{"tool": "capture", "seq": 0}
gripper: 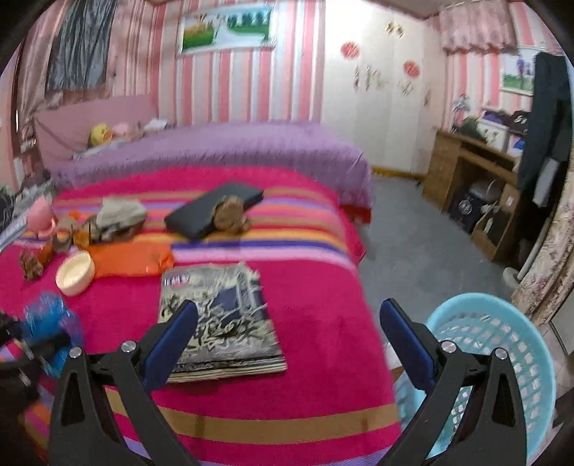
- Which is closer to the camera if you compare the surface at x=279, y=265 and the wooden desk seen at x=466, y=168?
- The surface at x=279, y=265.
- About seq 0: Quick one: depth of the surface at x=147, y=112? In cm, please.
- Approximately 217.5 centimetres.
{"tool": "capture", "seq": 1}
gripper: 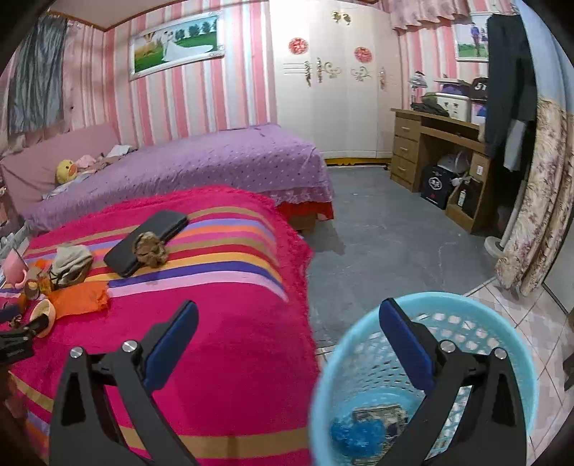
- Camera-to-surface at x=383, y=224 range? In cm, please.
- Approximately 131.9 centimetres.
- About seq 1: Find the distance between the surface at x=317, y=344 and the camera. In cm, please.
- Approximately 68.9 centimetres.
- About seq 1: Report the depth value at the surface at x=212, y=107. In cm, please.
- Approximately 237.5 centimetres.
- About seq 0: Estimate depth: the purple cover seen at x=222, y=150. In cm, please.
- Approximately 94.4 centimetres.
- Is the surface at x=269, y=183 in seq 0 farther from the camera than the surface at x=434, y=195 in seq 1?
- No.
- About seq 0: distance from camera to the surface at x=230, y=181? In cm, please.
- Approximately 37.7 centimetres.
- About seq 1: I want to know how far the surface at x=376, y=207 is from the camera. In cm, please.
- Approximately 153.5 centimetres.
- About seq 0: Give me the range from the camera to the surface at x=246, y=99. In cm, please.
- Approximately 244.4 centimetres.
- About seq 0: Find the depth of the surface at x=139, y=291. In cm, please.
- Approximately 18.5 centimetres.
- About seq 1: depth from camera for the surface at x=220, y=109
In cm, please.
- Approximately 241.6 centimetres.
